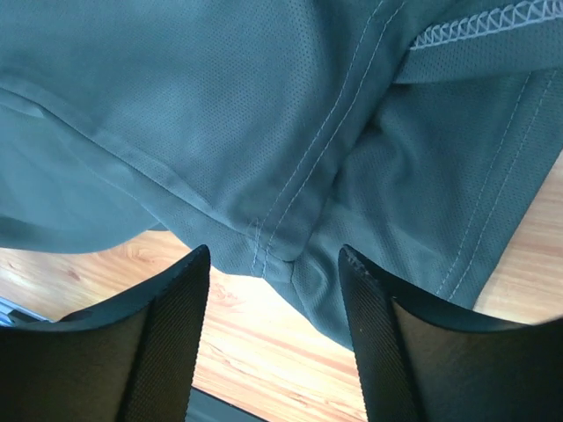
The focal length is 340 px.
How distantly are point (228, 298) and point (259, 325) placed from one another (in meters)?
0.031

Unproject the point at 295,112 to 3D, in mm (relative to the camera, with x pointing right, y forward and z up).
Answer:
(7, 129, 37)

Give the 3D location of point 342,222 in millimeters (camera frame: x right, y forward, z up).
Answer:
(32, 170, -7)

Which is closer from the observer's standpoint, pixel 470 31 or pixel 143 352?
pixel 143 352

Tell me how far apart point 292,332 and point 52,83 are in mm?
215

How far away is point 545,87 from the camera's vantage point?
0.113 m

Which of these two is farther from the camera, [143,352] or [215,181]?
[215,181]

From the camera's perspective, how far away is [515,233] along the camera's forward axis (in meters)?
0.142

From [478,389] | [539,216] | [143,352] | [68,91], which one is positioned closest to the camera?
[478,389]

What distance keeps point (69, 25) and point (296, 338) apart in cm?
23.5

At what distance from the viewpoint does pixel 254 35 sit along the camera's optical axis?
0.420 ft

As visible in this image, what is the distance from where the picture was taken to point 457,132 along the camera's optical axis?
0.431 ft

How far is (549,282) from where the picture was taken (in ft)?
0.481

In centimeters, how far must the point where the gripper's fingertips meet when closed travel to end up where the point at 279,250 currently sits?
1.8

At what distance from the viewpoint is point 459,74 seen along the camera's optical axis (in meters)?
0.117

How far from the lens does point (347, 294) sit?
0.138 metres

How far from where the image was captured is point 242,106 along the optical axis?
0.141 meters

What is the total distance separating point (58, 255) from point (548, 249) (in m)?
0.395

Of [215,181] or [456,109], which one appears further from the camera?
[215,181]

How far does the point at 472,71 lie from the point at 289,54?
63mm

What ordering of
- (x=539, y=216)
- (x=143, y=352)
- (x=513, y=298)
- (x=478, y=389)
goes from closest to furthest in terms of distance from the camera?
(x=478, y=389)
(x=143, y=352)
(x=539, y=216)
(x=513, y=298)

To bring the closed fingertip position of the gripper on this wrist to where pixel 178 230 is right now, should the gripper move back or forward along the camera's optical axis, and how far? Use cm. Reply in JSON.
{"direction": "forward", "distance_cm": 3.5}

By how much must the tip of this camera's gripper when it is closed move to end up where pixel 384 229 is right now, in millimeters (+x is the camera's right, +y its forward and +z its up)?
(52, 13, 11)

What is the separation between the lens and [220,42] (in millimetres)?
138

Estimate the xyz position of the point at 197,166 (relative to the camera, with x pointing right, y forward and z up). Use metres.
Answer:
(-0.038, 0.162, 0.020)

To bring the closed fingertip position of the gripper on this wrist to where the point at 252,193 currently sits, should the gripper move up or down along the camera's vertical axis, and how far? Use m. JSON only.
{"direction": "up", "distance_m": 0.027}

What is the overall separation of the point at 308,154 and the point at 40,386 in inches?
4.48
